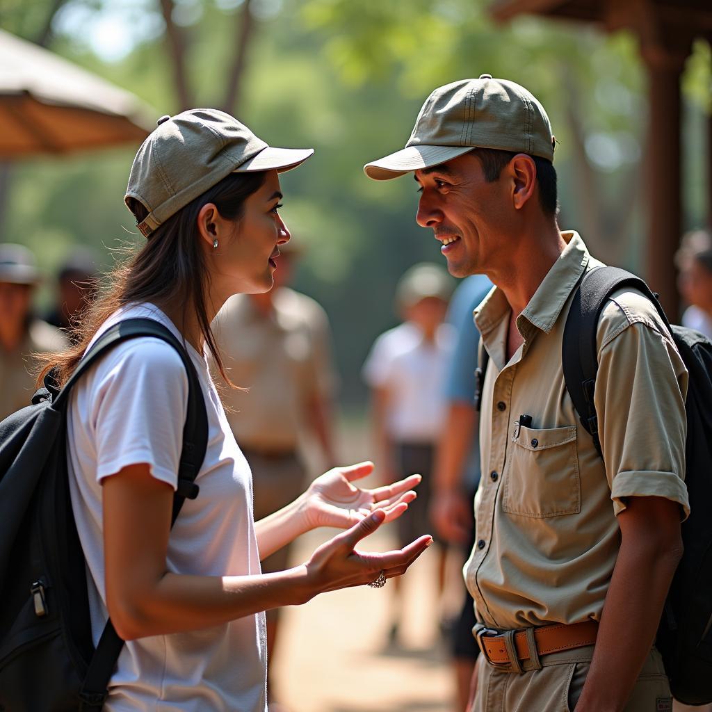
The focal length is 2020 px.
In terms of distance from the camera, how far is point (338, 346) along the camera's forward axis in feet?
232

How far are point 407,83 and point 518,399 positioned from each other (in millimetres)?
31433

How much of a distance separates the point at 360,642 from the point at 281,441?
4.25 metres

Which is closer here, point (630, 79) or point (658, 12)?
point (658, 12)

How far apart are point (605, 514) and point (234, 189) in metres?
1.12

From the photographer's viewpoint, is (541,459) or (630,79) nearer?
(541,459)

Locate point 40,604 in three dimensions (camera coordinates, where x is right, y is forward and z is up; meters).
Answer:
(-0.62, 3.97, -0.49)

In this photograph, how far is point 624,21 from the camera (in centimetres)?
1222

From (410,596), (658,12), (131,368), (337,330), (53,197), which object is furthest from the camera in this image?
(337,330)

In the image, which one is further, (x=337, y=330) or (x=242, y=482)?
(x=337, y=330)

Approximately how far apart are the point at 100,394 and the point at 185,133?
75cm

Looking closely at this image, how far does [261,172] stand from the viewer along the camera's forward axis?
4605mm

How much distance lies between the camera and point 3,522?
400 centimetres

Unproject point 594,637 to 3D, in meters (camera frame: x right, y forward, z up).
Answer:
(0.54, 4.61, -0.64)

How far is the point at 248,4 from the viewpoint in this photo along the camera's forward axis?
19.6 m

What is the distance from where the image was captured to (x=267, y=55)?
207 ft

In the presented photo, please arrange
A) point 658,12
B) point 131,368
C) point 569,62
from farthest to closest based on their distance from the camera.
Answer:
1. point 569,62
2. point 658,12
3. point 131,368

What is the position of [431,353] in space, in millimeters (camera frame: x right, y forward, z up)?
(643, 17219, 21)

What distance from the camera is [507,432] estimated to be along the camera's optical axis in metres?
5.00

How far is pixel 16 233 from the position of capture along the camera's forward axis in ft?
177

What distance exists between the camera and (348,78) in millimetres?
23500

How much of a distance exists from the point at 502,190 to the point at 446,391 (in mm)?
5116

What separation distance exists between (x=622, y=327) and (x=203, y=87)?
4589cm
